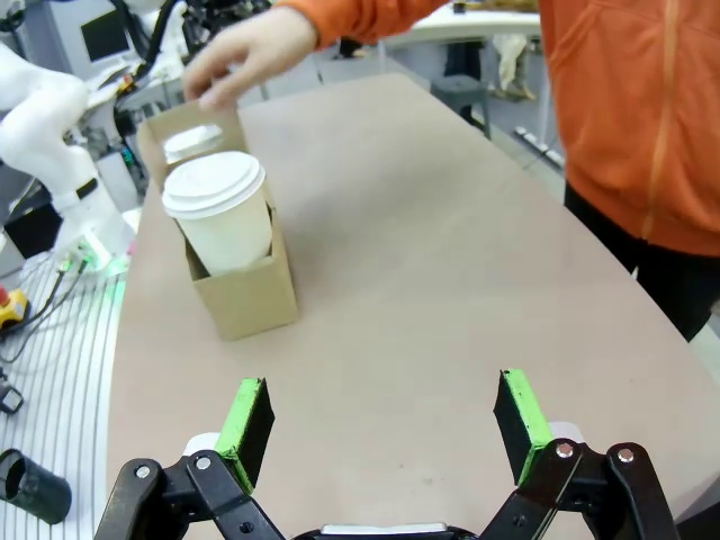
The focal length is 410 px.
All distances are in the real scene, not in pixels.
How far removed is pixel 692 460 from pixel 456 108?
86.35 inches

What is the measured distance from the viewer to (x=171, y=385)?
1.256 ft

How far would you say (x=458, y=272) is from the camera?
0.440m

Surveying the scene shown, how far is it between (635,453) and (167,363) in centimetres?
42.9

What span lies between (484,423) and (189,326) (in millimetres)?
329

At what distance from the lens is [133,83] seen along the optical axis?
1.886 metres

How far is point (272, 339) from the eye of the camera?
16.14 inches

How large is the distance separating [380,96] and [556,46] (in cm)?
48.6

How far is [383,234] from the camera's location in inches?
19.68

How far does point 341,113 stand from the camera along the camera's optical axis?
2.576 ft

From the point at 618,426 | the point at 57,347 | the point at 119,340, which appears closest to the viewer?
the point at 618,426

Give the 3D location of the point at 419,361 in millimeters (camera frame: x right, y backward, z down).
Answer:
(54, -370, 76)

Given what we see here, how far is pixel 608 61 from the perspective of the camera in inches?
13.12

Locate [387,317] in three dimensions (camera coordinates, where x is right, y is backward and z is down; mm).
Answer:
(27, -410, 39)

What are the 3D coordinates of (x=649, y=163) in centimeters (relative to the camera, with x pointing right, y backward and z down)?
(31.4, -35.4, -12.6)

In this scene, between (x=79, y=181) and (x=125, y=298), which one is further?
(x=79, y=181)

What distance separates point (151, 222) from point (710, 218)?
2.569 ft

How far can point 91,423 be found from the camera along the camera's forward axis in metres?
0.517

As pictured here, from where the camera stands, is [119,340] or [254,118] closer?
[119,340]

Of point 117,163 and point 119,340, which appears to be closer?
point 119,340

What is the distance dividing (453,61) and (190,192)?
3.281 metres

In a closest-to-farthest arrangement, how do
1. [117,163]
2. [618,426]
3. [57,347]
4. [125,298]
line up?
[618,426] < [125,298] < [57,347] < [117,163]

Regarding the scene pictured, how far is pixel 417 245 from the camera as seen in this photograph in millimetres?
479
